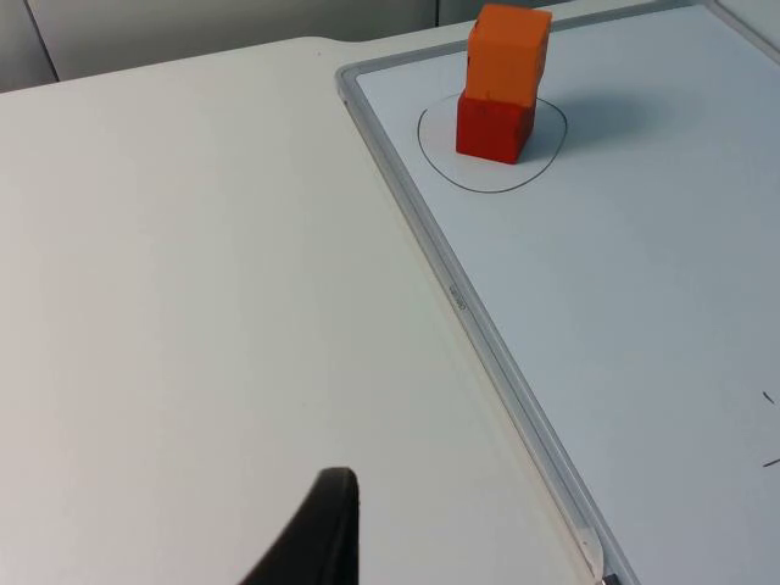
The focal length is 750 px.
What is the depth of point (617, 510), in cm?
40.8
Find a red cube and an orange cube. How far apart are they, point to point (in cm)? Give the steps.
Red cube: pixel (494, 128), depth ≈ 57.4 cm
Orange cube: pixel (507, 39), depth ≈ 52.5 cm
Gap in the image plane ≈ 5.0 cm
Depth gap = 57.4 − 52.5 = 4.9 cm
Total distance = √(gap in the image plane² + depth gap²) = √(5.0² + 4.9²) = 7.0 cm
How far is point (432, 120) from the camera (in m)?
0.64
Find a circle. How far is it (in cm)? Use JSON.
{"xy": [472, 173], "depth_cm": 59.1}
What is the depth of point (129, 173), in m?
0.61
